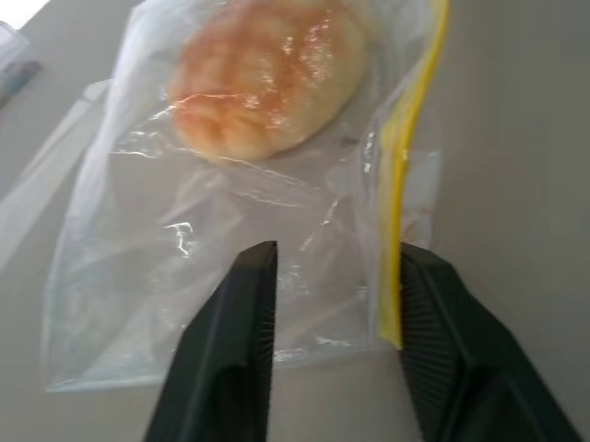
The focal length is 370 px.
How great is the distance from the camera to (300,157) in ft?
0.512

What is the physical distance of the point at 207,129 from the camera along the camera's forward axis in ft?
0.509

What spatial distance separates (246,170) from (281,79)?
42 mm

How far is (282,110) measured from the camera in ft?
0.475

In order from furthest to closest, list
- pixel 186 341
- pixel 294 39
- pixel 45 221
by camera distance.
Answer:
pixel 45 221, pixel 294 39, pixel 186 341

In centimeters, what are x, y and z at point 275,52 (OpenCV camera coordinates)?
(-0.8, -7.0, 14.7)

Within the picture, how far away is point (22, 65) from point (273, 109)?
433 millimetres

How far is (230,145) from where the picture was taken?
0.511 feet

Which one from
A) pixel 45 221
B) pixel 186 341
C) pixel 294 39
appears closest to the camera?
pixel 186 341

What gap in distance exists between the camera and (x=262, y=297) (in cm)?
7.0

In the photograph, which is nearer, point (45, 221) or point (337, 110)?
point (337, 110)

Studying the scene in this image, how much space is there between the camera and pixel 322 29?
0.463 feet

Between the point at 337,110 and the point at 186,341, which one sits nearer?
the point at 186,341

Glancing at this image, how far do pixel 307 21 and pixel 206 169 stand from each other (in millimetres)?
79

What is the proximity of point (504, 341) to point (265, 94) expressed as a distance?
0.395ft

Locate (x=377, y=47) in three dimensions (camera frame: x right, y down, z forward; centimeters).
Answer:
(3.8, -8.1, 16.6)

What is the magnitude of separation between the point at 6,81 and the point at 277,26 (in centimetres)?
41.3

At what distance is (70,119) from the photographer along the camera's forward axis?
30.0 centimetres

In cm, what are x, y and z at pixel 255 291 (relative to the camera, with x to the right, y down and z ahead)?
(-0.7, 1.3, 7.0)

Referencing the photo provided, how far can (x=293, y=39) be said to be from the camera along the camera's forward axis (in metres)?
0.145

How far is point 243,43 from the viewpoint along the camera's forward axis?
15.4 cm

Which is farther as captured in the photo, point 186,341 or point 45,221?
point 45,221
